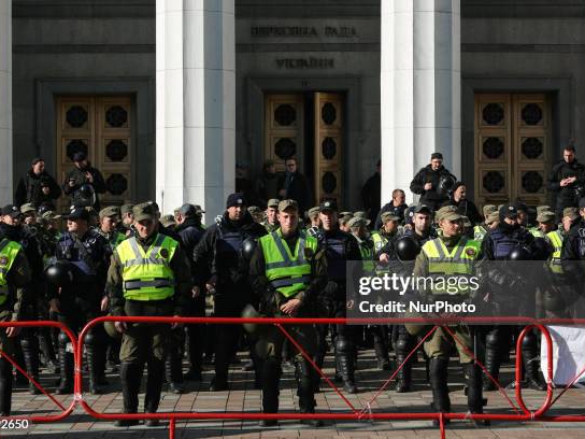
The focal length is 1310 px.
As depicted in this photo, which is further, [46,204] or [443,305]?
[46,204]

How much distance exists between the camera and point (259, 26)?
85.0ft

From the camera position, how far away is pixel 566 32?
86.7 feet

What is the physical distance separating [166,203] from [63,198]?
18.7 ft

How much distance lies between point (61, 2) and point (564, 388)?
52.8 ft

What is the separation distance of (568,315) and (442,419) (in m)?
4.52

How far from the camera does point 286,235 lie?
12930 mm

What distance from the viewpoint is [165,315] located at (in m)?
12.8

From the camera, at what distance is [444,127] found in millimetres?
21088

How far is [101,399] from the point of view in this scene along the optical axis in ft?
46.4

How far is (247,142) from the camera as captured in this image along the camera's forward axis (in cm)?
2595

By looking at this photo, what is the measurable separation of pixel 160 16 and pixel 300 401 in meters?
9.90

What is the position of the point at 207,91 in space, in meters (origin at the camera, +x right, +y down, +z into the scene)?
(-1.36, -2.02, 20.78)

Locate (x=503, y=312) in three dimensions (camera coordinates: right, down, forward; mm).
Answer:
(2402, 1058, 14885)

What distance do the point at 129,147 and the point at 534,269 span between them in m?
13.2

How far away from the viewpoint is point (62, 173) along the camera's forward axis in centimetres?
2628

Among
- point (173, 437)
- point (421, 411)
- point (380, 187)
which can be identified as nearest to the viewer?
point (173, 437)

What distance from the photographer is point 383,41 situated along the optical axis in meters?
21.4

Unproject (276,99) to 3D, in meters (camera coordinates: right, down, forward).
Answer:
(-0.32, -2.42, 26.44)

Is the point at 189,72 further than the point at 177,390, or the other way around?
the point at 189,72

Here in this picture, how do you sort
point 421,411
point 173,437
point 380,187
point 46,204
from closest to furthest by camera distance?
point 173,437, point 421,411, point 46,204, point 380,187

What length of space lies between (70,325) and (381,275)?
12.3ft

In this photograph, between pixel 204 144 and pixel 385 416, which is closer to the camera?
pixel 385 416
